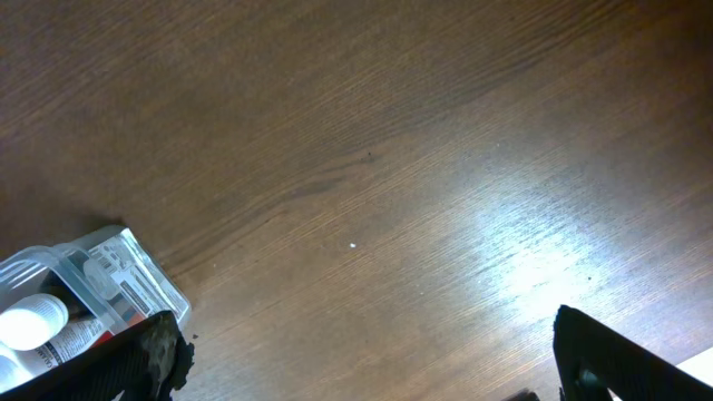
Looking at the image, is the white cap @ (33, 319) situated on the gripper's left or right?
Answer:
left
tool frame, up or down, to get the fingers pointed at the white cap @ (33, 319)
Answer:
down
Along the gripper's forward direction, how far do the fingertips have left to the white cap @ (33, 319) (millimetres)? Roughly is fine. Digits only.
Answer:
96
